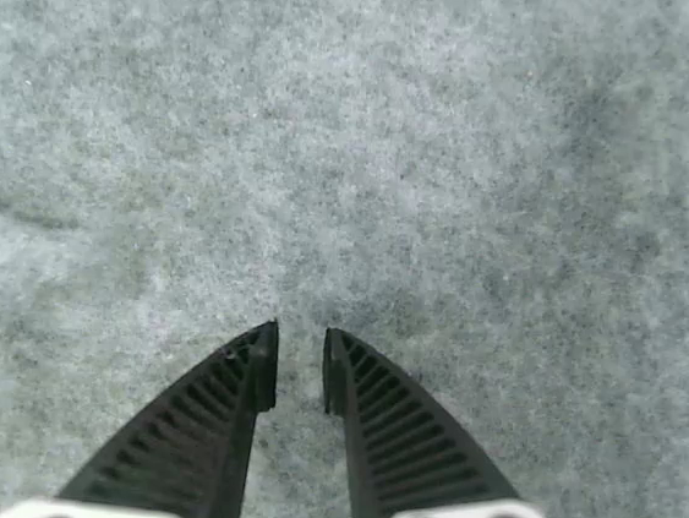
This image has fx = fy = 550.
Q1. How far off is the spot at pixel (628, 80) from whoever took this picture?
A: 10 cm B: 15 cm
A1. B

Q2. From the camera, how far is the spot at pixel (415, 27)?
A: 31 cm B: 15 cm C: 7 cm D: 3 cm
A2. B

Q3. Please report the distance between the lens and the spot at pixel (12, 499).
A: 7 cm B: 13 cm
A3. B

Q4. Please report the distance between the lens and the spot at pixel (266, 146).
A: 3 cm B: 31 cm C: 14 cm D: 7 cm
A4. C

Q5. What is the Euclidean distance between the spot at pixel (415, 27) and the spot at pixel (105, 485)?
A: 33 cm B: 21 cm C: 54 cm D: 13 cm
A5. D

